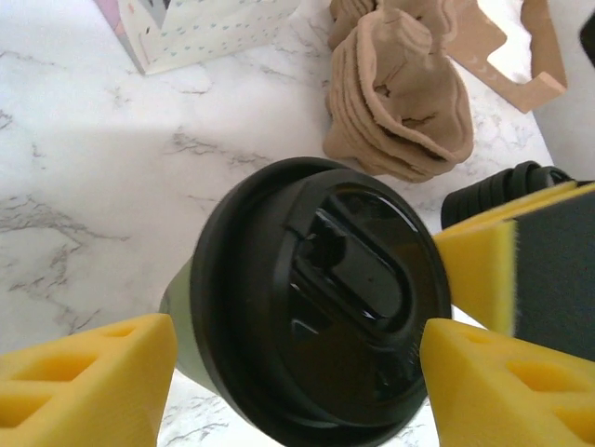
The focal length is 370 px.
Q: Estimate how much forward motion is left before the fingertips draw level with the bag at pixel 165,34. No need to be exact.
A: 146 mm
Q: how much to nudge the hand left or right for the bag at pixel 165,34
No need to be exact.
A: left: 73 mm
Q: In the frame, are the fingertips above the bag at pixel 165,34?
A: no
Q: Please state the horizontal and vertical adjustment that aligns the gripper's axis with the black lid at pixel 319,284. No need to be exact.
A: right: 5 mm, up: 11 mm
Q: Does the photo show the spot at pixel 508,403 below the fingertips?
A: yes
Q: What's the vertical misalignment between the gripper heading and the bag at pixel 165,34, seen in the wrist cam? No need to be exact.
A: up: 65 mm
